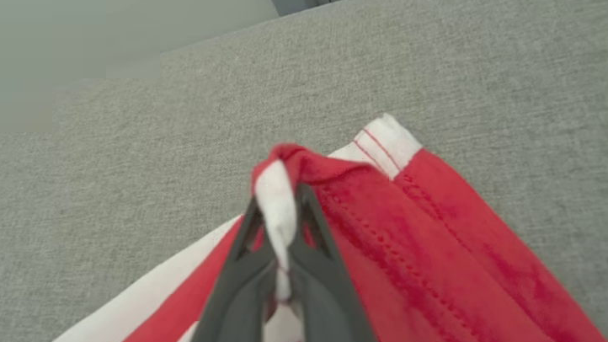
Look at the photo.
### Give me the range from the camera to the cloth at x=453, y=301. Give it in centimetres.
10.7 cm

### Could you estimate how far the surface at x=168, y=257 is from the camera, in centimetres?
15.8 cm

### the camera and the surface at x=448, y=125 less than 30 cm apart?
yes

